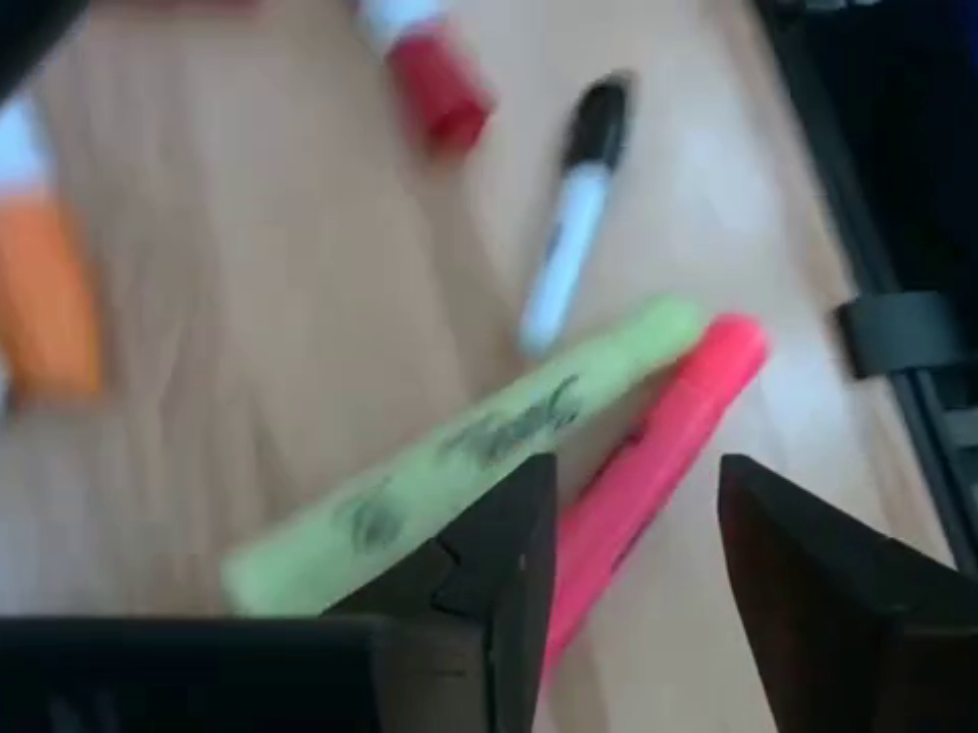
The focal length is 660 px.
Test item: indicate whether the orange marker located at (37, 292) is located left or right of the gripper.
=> left
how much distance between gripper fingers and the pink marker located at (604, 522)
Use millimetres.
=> about 34 mm
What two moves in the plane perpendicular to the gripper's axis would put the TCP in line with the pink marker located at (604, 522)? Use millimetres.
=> 6 mm to the left and 23 mm down
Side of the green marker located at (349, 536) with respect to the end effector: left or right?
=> left
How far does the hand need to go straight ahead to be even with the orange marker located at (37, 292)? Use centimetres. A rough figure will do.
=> about 1 cm
